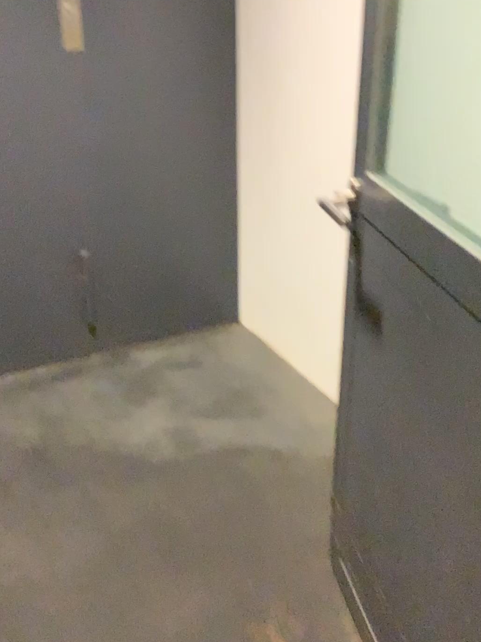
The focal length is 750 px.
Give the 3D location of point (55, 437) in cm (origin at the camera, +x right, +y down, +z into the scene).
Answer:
(-62, 39, 252)

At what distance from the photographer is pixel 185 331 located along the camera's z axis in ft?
10.5

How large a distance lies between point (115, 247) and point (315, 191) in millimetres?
838

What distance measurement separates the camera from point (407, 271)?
1.29m

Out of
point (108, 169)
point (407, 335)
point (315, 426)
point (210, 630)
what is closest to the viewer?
point (407, 335)

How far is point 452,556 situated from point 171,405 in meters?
1.61

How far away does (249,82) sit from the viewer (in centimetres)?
277

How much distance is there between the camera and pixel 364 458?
1.62m

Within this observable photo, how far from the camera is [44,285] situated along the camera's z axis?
9.31 ft

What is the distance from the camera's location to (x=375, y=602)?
5.26 ft

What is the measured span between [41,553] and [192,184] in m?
1.53

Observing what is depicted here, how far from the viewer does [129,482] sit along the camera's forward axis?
229 centimetres

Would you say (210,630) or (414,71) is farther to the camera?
(210,630)

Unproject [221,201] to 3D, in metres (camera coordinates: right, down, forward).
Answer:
(-0.08, -0.48, 3.03)

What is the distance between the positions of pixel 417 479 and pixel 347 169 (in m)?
1.25

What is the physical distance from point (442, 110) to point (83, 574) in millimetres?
1453

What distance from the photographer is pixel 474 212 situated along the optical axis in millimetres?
1054

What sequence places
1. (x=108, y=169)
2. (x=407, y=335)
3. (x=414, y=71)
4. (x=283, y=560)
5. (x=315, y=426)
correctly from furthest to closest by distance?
(x=108, y=169) > (x=315, y=426) > (x=283, y=560) > (x=407, y=335) > (x=414, y=71)

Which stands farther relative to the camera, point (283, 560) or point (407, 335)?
point (283, 560)

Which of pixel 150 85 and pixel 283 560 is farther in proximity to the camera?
pixel 150 85

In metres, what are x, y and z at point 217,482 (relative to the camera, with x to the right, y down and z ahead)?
(-0.07, 0.49, 2.29)

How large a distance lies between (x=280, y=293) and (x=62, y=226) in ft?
2.82

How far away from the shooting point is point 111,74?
263cm
